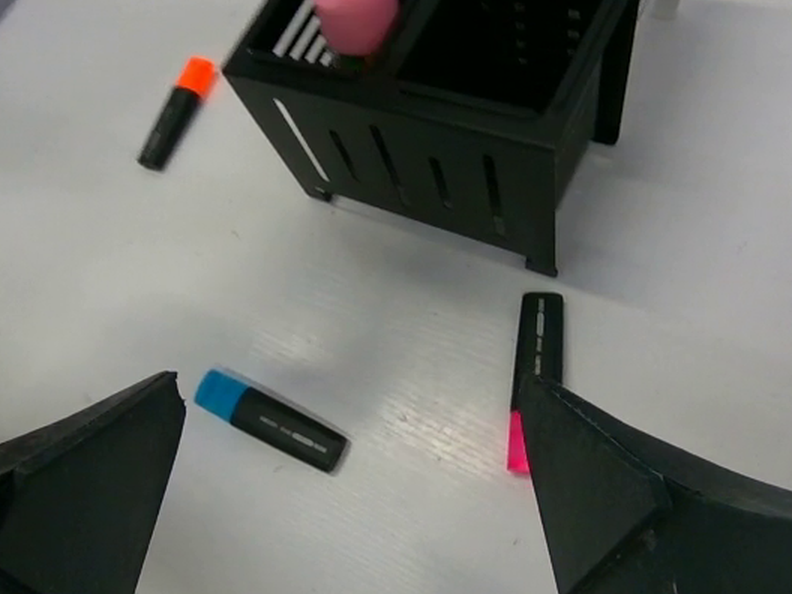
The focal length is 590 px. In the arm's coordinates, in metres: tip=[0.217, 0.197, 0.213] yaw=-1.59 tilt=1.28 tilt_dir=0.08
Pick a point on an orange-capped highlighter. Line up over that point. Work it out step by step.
Orange-capped highlighter: at (197, 80)
Spot straight below the gripper: (474, 478)
Gap right in the image ≈ -0.211 m
Gap up in the image ≈ 0.329 m
Image right, in the arm's axes = (cos(yaw), sin(yaw)) = (cos(-1.59), sin(-1.59)) = (-0.019, -1.000)
Image up, in the arm's axes = (-sin(yaw), cos(yaw)) = (1.000, -0.019)
Move = gap right × image right + gap up × image up = -0.211 × (-0.019, -1.000) + 0.329 × (1.000, -0.019) = (0.333, 0.205) m
Goal = tip + move = (0.217, 0.197) + (0.333, 0.205) = (0.550, 0.402) m
Distance to move = √(0.333² + 0.205²) = 0.391 m
Lined up already (within 0.02 m)? 0.391 ≥ 0.02, so no
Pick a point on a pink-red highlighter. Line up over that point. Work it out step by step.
Pink-red highlighter: at (540, 350)
Spot straight below the gripper: (474, 478)
Gap right in the image ≈ 0.043 m
Gap up in the image ≈ 0.067 m
Image right, in the arm's axes = (cos(yaw), sin(yaw)) = (cos(-1.59), sin(-1.59)) = (-0.019, -1.000)
Image up, in the arm's axes = (-sin(yaw), cos(yaw)) = (1.000, -0.019)
Move = gap right × image right + gap up × image up = 0.043 × (-0.019, -1.000) + 0.067 × (1.000, -0.019) = (0.066, -0.044) m
Goal = tip + move = (0.217, 0.197) + (0.066, -0.044) = (0.283, 0.153) m
Distance to move = √(0.066² + (-0.044)²) = 0.079 m
Lined up already (within 0.02 m)? 0.079 ≥ 0.02, so no
